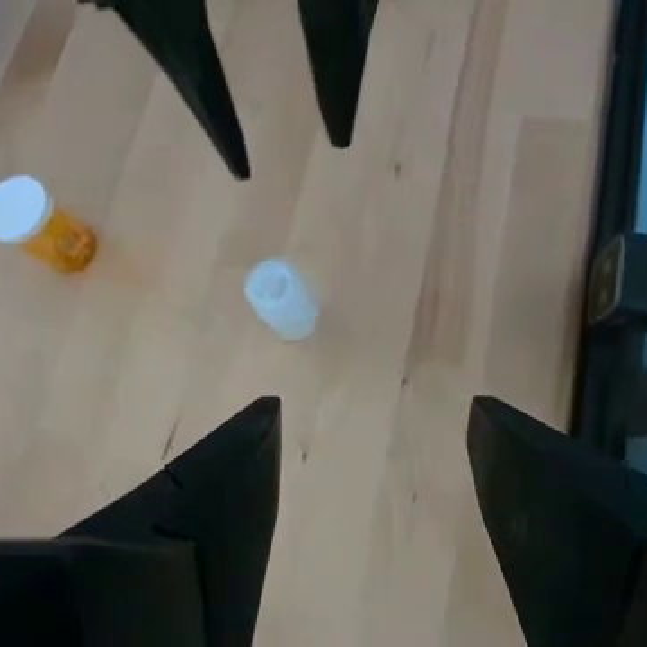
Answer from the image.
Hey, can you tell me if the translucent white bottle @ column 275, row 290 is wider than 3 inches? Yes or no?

No.

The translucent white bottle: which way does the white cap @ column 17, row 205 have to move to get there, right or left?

right

